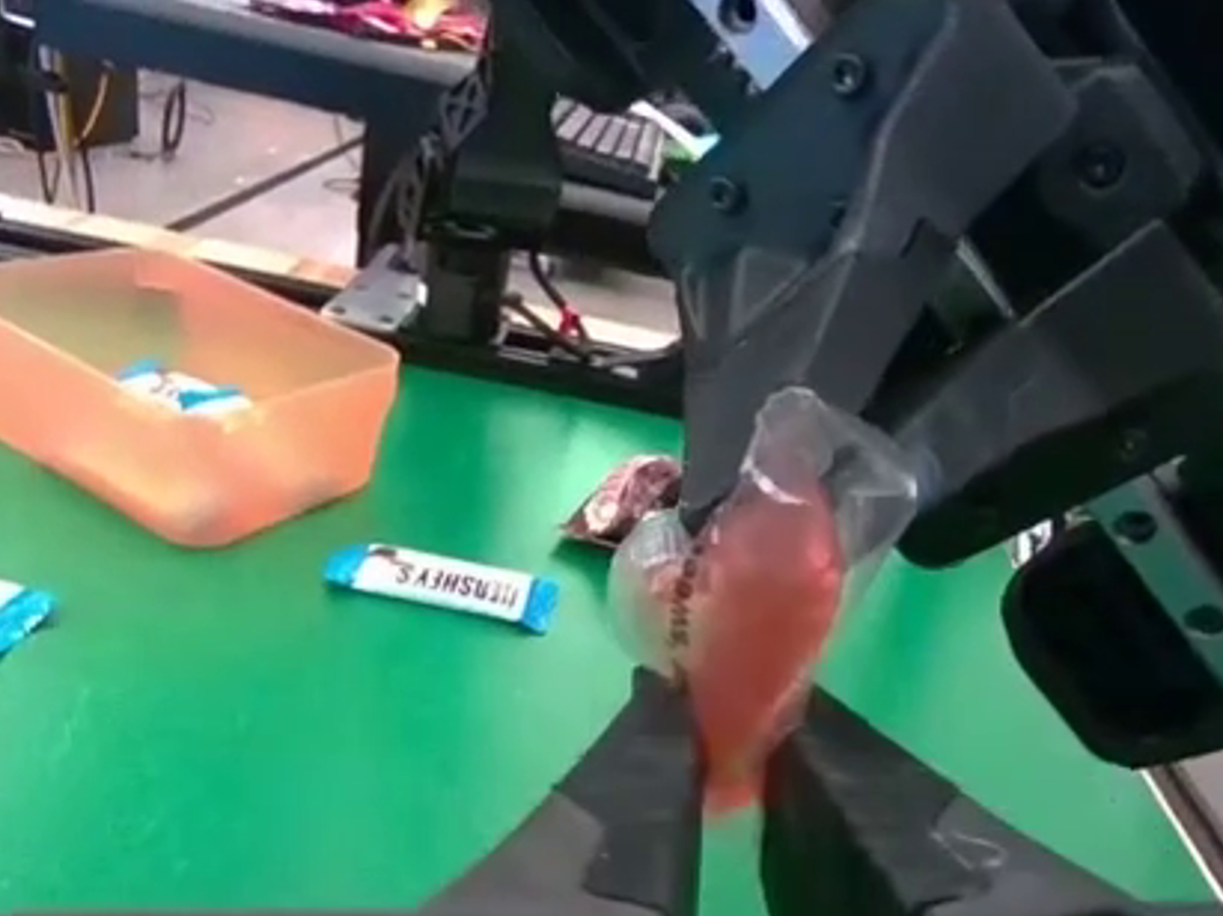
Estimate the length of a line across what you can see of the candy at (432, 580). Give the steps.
Physical size ≈ 9.6 cm
Edge pixels: (334, 557), (554, 609)
Apparent size = sqrt((554 - 334)^2 + (609 - 557)^2) = 226 px
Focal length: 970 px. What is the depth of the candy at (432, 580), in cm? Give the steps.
Depth = focal length * physical size / apparent size = 970 * 9.6 / 226 = 41.2 cm
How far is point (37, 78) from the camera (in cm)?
93.5
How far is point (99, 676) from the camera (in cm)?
32.6
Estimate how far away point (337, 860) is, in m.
0.284
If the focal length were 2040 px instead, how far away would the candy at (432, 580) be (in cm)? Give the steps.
Depth = focal length * physical size / apparent size = 2040 * 9.6 / 226 = 86.7 cm
